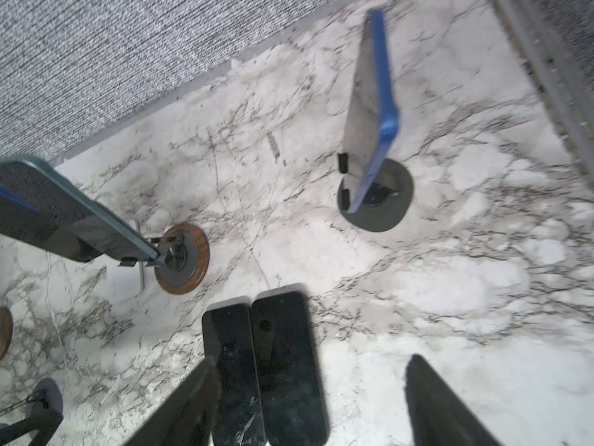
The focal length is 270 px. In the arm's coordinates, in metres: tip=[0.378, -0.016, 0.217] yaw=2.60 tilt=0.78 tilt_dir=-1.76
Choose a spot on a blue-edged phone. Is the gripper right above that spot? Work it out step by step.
Blue-edged phone: at (373, 81)
Going straight down, the gripper lands at: (365, 320)
Error right in the picture ≈ 0.032 m
Error up in the picture ≈ 0.120 m
Picture right, in the arm's axes = (cos(yaw), sin(yaw)) = (cos(2.60), sin(2.60)) = (-0.857, 0.516)
Picture up, in the arm's axes = (-sin(yaw), cos(yaw)) = (-0.516, -0.857)
Move = error right × picture right + error up × picture up = 0.032 × (-0.857, 0.516) + 0.120 × (-0.516, -0.857) = (-0.089, -0.086) m
Target = tip + move = (0.378, -0.016) + (-0.089, -0.086) = (0.289, -0.102) m
Distance to move = √((-0.089)² + (-0.086)²) = 0.124 m
Lined up (within 0.02 m)? 0.124 ≥ 0.02, so no
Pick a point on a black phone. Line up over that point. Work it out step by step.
Black phone: at (281, 329)
Going straight down, the gripper lands at: (365, 320)
Error right in the picture ≈ -0.093 m
Error up in the picture ≈ -0.010 m
Picture right, in the arm's axes = (cos(yaw), sin(yaw)) = (cos(2.60), sin(2.60)) = (-0.857, 0.516)
Picture up, in the arm's axes = (-sin(yaw), cos(yaw)) = (-0.516, -0.857)
Move = error right × picture right + error up × picture up = -0.093 × (-0.857, 0.516) + (-0.010) × (-0.516, -0.857) = (0.085, -0.039) m
Target = tip + move = (0.378, -0.016) + (0.085, -0.039) = (0.463, -0.055) m
Distance to move = √(0.085² + (-0.039)²) = 0.094 m
Lined up already (within 0.02 m)? 0.094 ≥ 0.02, so no
